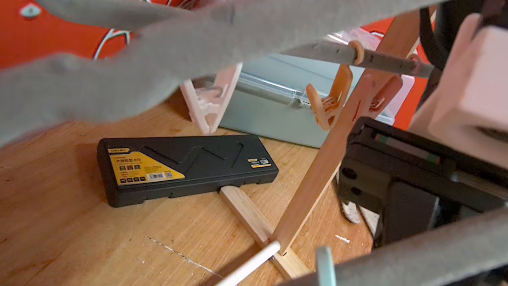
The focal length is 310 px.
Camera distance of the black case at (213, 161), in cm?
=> 46.7cm
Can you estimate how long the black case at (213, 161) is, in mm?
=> 245mm
